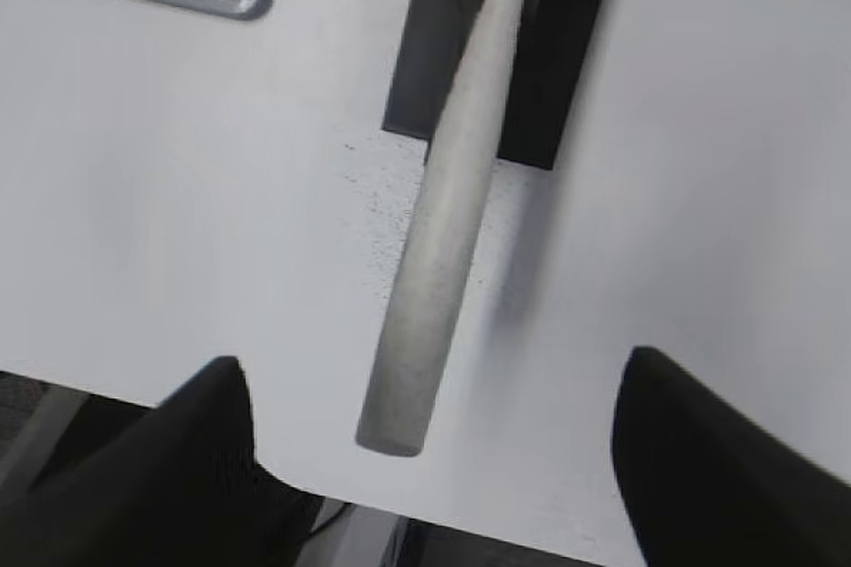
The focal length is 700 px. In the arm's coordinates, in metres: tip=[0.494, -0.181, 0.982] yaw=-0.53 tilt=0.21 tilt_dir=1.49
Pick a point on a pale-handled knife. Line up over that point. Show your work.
Pale-handled knife: at (436, 230)
Spot straight below the gripper: (452, 307)
Offset right in the picture ≈ -0.004 m
Offset up in the picture ≈ 0.019 m
Picture right, in the arm's axes = (cos(yaw), sin(yaw)) = (cos(-0.53), sin(-0.53)) = (0.863, -0.506)
Picture up, in the arm's axes = (-sin(yaw), cos(yaw)) = (0.506, 0.863)
Move = offset right · picture right + offset up · picture up = -0.004 · (0.863, -0.506) + 0.019 · (0.506, 0.863) = (0.006, 0.018) m
Target = tip + move = (0.494, -0.181) + (0.006, 0.018) = (0.500, -0.163) m
Length of the move = √(0.006² + 0.018²) = 0.019 m
Lined up before moving (within 0.02 m)? 0.019 < 0.02, so yes
